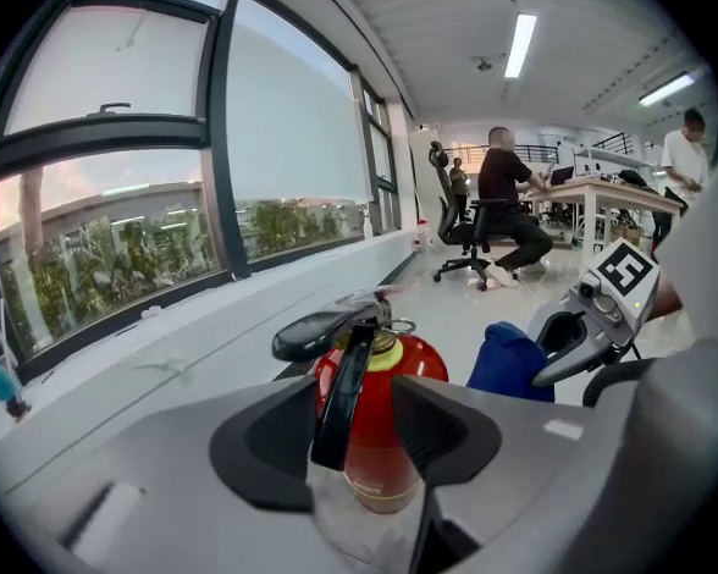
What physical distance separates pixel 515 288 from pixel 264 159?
1.830m

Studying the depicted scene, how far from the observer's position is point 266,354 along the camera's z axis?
1.709 ft

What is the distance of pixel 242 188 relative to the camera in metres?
0.704

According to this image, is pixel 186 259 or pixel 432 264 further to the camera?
pixel 432 264

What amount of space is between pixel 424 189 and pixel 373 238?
1519mm

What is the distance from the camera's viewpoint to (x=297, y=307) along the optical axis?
639 mm

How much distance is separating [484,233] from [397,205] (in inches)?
71.18

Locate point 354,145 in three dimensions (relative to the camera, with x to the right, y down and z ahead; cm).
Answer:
(-3.3, -142.6, 159.5)

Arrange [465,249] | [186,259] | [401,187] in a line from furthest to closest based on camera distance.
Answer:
[401,187] > [465,249] > [186,259]

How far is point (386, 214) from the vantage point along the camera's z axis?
254.9 centimetres

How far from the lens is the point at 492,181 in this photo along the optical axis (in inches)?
41.89

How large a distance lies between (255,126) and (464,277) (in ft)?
5.974

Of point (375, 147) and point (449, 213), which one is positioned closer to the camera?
point (449, 213)

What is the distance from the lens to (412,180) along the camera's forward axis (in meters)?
2.512

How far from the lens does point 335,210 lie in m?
1.413

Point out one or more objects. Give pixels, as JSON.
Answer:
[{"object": "black lever", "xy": [336, 404]}]

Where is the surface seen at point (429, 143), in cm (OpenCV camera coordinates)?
(103.8, -208.9, 220.3)

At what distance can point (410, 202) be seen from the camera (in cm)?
262.9
